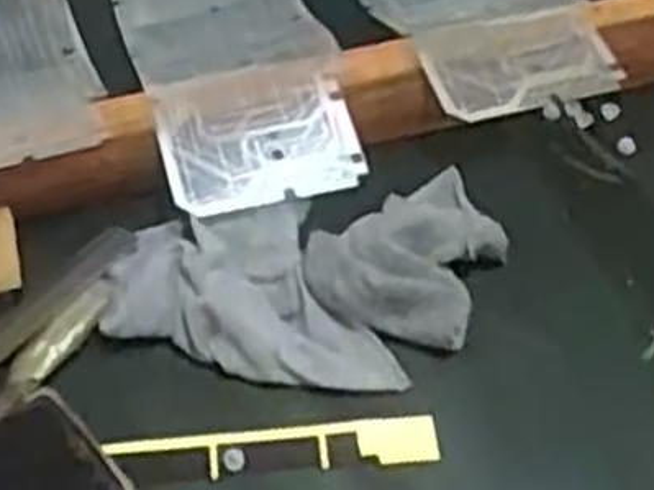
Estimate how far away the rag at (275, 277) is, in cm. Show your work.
Edges: (98, 330), (507, 251)
Real span ~ 20.6 cm
Span in pixels = sqrt((507 - 98)**2 + (330 - 251)**2) = 417 px
Focal length ~ 1230 px
Distance from the camera = focal length * real span / span in pixels = 1230 * 20.6 / 417 = 60.8 cm
